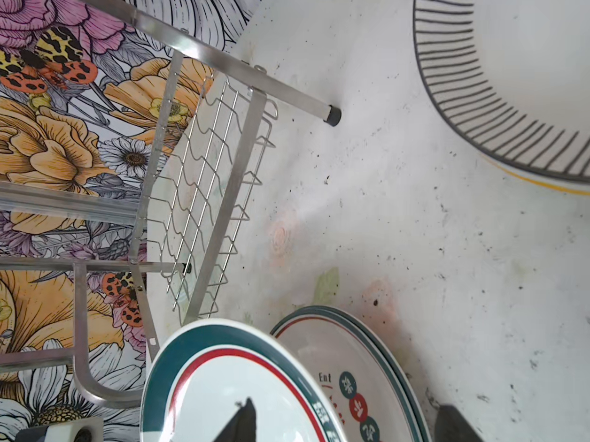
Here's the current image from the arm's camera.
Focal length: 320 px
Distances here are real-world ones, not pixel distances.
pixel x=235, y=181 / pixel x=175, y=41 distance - 9.6 cm
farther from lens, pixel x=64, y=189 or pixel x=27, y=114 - Pixel x=64, y=189
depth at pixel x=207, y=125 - 58.1 cm
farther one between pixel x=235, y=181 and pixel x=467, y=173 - Pixel x=235, y=181
